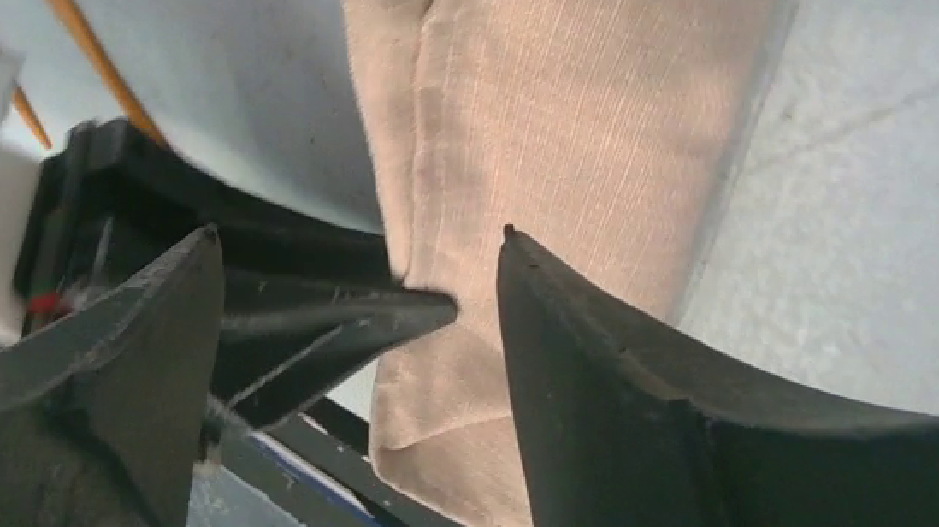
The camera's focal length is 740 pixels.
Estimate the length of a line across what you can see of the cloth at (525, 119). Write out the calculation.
Physical size ≈ 9.5 cm
Endpoints: (351, 62), (713, 181)
Apparent size = √((713 − 351)² + (181 − 62)²) = 381 px
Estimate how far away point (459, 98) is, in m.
0.188
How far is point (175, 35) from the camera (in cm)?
28.4
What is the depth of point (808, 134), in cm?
16.9
